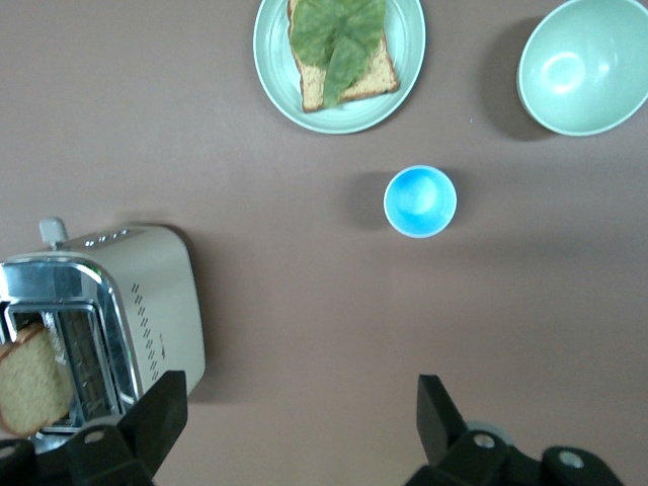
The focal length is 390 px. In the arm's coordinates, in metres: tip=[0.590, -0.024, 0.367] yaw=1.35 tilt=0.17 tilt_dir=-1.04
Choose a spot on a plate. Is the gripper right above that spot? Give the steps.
Plate: pixel (277, 71)
Going straight down, the gripper lands at: (353, 237)
Error right in the picture ≈ -0.087 m
Error up in the picture ≈ 0.209 m
Picture right, in the arm's axes = (cos(yaw), sin(yaw)) = (cos(1.35), sin(1.35)) = (0.219, 0.976)
Picture up, in the arm's axes = (-sin(yaw), cos(yaw)) = (-0.976, 0.219)
Move = error right × picture right + error up × picture up = -0.087 × (0.219, 0.976) + 0.209 × (-0.976, 0.219) = (-0.223, -0.039) m
Target = tip + move = (0.590, -0.024) + (-0.223, -0.039) = (0.367, -0.063) m
Distance to move = √((-0.223)² + (-0.039)²) = 0.226 m
Lined up (within 0.02 m)? 0.226 ≥ 0.02, so no
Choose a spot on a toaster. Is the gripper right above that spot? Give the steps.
Toaster: pixel (111, 293)
Going straight down, the gripper lands at: (353, 237)
Error right in the picture ≈ -0.230 m
Error up in the picture ≈ -0.024 m
Picture right, in the arm's axes = (cos(yaw), sin(yaw)) = (cos(1.35), sin(1.35)) = (0.219, 0.976)
Picture up, in the arm's axes = (-sin(yaw), cos(yaw)) = (-0.976, 0.219)
Move = error right × picture right + error up × picture up = -0.230 × (0.219, 0.976) + (-0.024) × (-0.976, 0.219) = (-0.027, -0.230) m
Target = tip + move = (0.590, -0.024) + (-0.027, -0.230) = (0.563, -0.254) m
Distance to move = √((-0.027)² + (-0.230)²) = 0.232 m
Lined up (within 0.02 m)? 0.232 ≥ 0.02, so no
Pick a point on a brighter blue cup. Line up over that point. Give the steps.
Brighter blue cup: pixel (419, 203)
Going straight down, the gripper lands at: (353, 237)
Error right in the picture ≈ 0.086 m
Error up in the picture ≈ 0.046 m
Picture right, in the arm's axes = (cos(yaw), sin(yaw)) = (cos(1.35), sin(1.35)) = (0.219, 0.976)
Picture up, in the arm's axes = (-sin(yaw), cos(yaw)) = (-0.976, 0.219)
Move = error right × picture right + error up × picture up = 0.086 × (0.219, 0.976) + 0.046 × (-0.976, 0.219) = (-0.026, 0.094) m
Target = tip + move = (0.590, -0.024) + (-0.026, 0.094) = (0.564, 0.070) m
Distance to move = √((-0.026)² + 0.094²) = 0.098 m
Lined up before the move (within 0.02 m)? 0.098 ≥ 0.02, so no
